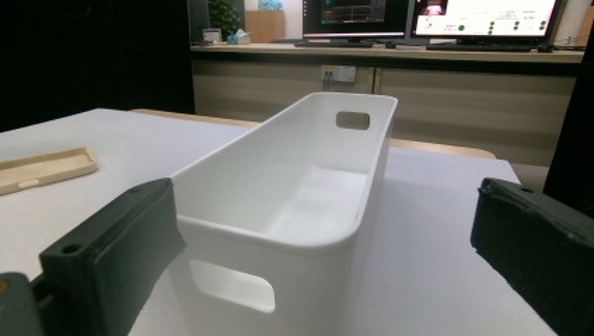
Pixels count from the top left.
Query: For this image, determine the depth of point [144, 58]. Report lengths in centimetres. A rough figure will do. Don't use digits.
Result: one hundred forty-eight centimetres
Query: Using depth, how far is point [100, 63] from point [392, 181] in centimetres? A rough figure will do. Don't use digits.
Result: one hundred sixty-four centimetres
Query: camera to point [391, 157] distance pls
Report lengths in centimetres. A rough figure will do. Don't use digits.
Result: forty-two centimetres
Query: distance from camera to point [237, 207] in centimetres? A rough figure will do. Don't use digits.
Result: twenty-two centimetres
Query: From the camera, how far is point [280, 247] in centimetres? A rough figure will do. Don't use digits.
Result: eleven centimetres
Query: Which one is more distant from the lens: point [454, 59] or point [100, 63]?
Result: point [100, 63]
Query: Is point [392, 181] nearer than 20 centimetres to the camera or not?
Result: no
